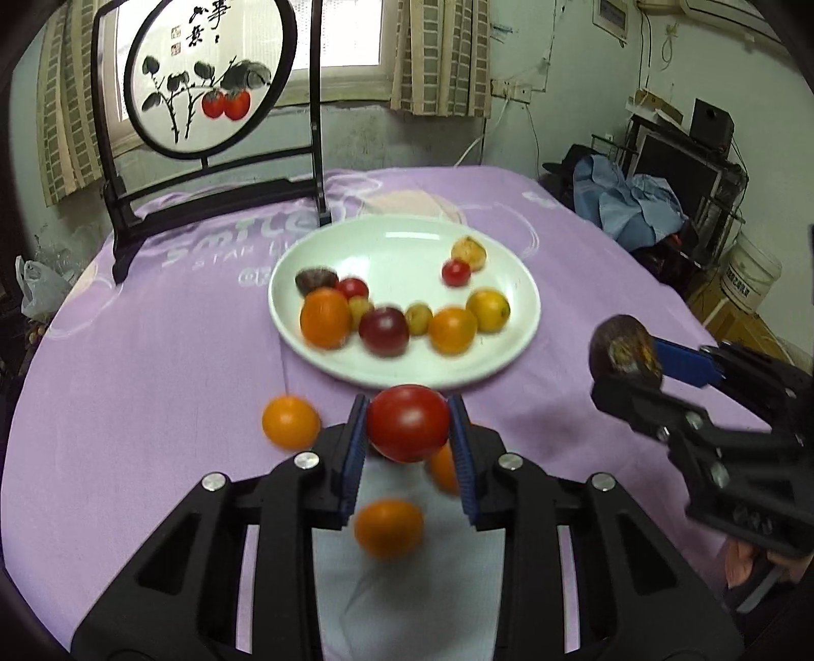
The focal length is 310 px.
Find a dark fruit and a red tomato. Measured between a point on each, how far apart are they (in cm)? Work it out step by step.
Dark fruit: at (382, 329), depth ≈ 22.9 cm
Red tomato: at (408, 418), depth ≈ 10.0 cm
Offset in the image plane ≈ 3.2 cm
Depth offset = 22.9 - 10.0 = 12.9 cm
Total distance = √(offset in the image plane² + depth offset²) = √(3.2² + 12.9²) = 13.3 cm
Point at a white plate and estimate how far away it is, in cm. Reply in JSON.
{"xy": [397, 253], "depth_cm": 35.7}
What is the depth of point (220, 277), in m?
0.310
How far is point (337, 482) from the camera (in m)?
0.073
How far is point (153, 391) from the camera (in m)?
0.203
